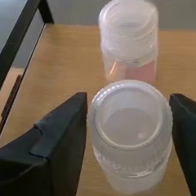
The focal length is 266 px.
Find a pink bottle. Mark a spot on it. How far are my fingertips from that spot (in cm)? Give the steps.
Where the fingertips would meet: at (133, 106), depth: about 11.0 cm
Pink bottle: at (128, 37), depth: about 13.6 cm
Ahead = object depth - fingertip depth = 13.6 - 11.0 = 2.6 cm
Right of the fingertips: about 0.0 cm
Down from the fingertips: about -3.0 cm
Straight-line distance = sqrt(ahead^2 + right^2 + down^2) = sqrt(2.6^2 + 0.0^2 + (-3.0)^2) = 4.0 cm
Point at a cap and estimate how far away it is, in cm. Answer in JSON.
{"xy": [100, 148], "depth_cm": 9.8}
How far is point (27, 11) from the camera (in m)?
0.194
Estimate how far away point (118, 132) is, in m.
0.096
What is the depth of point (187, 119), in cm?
8.7
